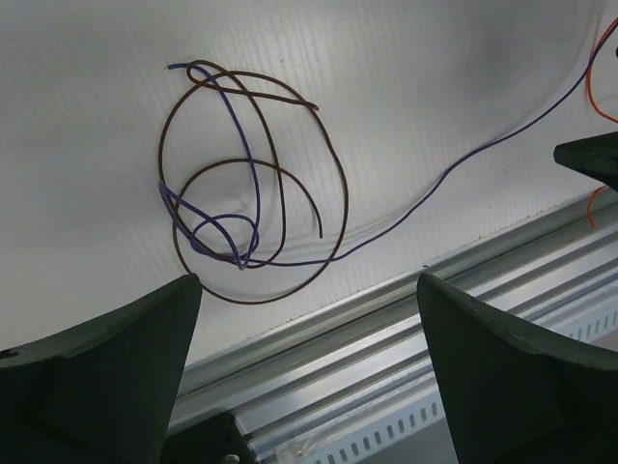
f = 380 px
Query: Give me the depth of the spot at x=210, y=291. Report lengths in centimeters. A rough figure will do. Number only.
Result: 24
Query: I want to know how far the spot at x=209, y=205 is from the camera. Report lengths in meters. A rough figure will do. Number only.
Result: 0.22
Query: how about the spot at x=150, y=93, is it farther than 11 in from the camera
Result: Nope
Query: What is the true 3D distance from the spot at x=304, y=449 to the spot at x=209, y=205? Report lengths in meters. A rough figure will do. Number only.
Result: 0.22
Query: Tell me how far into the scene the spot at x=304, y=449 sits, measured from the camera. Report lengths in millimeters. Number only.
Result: 311
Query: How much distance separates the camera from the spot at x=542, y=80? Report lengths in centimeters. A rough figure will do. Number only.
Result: 24
